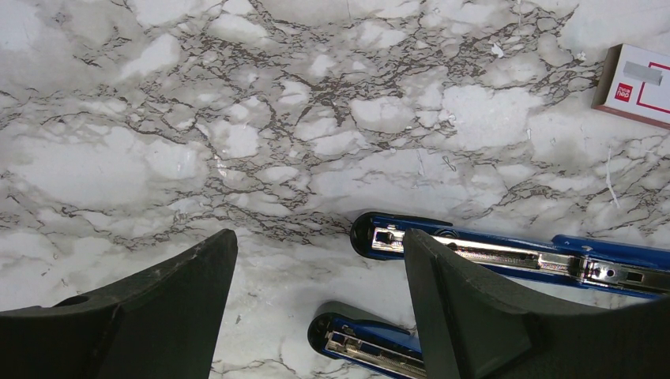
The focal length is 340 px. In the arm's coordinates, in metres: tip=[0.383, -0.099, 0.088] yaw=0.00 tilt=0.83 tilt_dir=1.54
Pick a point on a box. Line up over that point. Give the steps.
Box: pixel (640, 83)
Spot straight below the gripper: (322, 217)
Error right in the image ≈ 0.197 m
Error up in the image ≈ 0.084 m
Image right, in the arm's axes = (cos(yaw), sin(yaw)) = (cos(0.00), sin(0.00)) = (1.000, 0.000)
Image up, in the arm's axes = (-sin(yaw), cos(yaw)) = (0.000, 1.000)
Move = error right · image right + error up · image up = 0.197 · (1.000, 0.000) + 0.084 · (0.000, 1.000) = (0.197, 0.084) m
Goal = tip + move = (0.383, -0.099) + (0.197, 0.084) = (0.580, -0.015) m
Distance to move = √(0.197² + 0.084²) = 0.214 m
Lined up already (within 0.02 m)? 0.214 ≥ 0.02, so no
